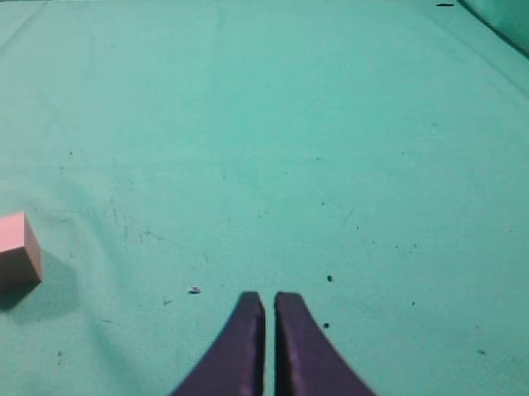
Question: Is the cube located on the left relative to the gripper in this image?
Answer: Yes.

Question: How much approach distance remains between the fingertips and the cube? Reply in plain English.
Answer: The fingertips would draw even with the cube after a forward move of 12.4 cm.

